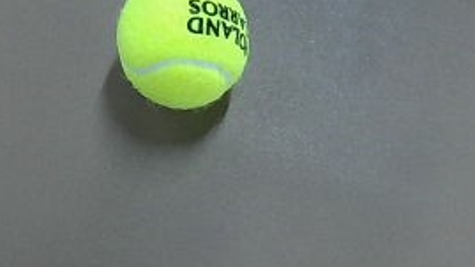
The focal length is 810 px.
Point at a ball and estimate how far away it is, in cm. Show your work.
Position in the image: (180, 25)
Edges: (117, 39), (248, 39)
Size in pixels = 248 - 117 = 131 px
Real size ≈ 6.5 cm
Depth = focal length · real size / size in pixels = 810 · 6.5 / 131 = 40.2 cm
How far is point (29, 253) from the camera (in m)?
0.43
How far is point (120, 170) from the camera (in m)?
0.44
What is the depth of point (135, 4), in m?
0.40
